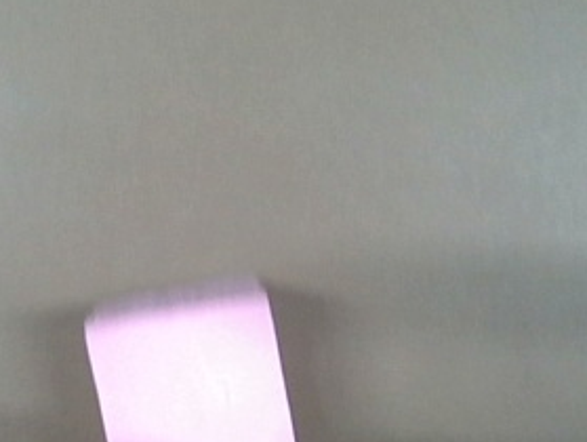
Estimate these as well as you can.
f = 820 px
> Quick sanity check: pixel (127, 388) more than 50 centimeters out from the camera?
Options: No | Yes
No
